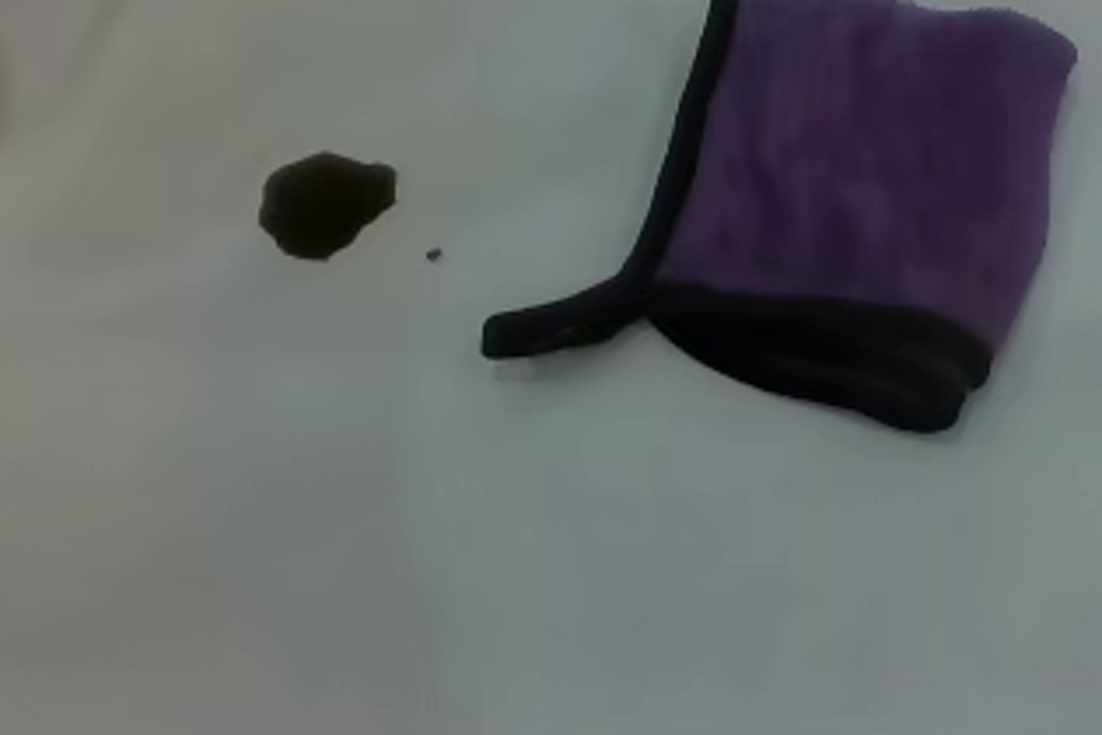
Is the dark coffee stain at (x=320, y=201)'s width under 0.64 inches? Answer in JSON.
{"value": false}

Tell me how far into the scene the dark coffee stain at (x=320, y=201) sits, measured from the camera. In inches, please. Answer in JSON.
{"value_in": 24.1}

